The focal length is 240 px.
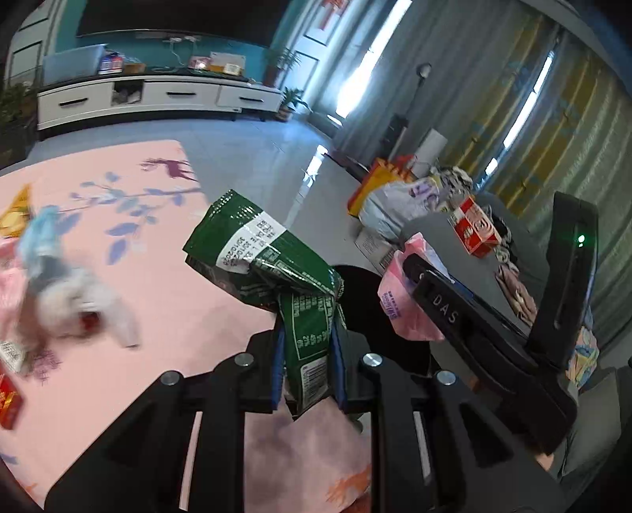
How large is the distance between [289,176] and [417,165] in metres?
0.892

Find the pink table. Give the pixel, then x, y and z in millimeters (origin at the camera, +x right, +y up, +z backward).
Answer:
(165, 307), at (-150, -57, -223)

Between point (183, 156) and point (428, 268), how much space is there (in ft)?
1.571

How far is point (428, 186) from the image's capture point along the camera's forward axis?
98.3 cm

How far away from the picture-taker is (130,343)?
7.07 inches

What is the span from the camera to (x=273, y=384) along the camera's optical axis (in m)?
0.068

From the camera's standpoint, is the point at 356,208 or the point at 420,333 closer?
the point at 420,333

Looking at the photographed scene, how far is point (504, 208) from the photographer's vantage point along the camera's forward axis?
1.029 meters

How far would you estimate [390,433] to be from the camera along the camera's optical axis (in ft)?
0.146

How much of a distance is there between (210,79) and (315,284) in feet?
6.463

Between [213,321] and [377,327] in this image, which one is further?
[377,327]

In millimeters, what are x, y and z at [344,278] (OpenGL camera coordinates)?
(61, -38, -383)

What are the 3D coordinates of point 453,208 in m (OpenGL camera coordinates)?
(0.804, 0.253, -1.133)

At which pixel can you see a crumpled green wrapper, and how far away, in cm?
(277,268), 9.3 cm

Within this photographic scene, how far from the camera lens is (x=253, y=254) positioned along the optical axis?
0.092 m

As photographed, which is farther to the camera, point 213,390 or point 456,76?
point 456,76

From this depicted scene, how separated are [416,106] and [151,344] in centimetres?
217.7

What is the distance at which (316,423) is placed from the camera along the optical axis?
20.1 cm

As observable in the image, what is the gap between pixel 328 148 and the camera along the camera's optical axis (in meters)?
2.136
